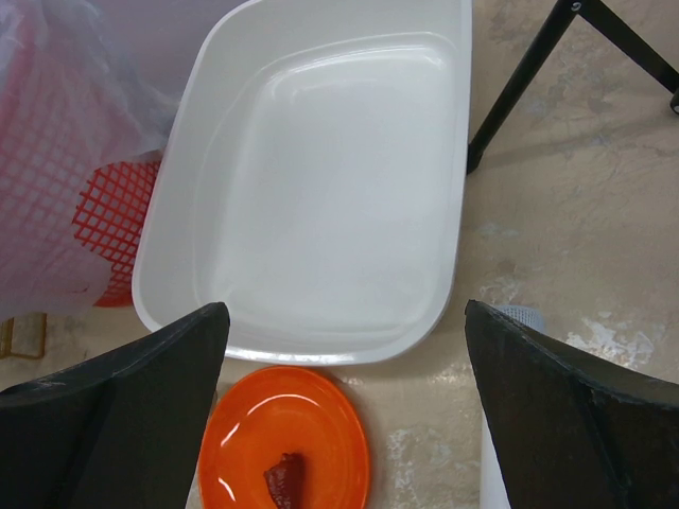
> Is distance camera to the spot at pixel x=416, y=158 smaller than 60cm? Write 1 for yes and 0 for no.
1
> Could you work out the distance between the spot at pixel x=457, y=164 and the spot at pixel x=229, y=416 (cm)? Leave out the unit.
27.6
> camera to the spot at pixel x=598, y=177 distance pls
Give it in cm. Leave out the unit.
32.6
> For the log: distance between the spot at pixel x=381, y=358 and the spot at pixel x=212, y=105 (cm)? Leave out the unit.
33.5
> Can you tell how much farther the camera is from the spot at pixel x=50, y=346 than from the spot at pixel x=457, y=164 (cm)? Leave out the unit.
19.8
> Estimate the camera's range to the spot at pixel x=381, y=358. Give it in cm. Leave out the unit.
26.0
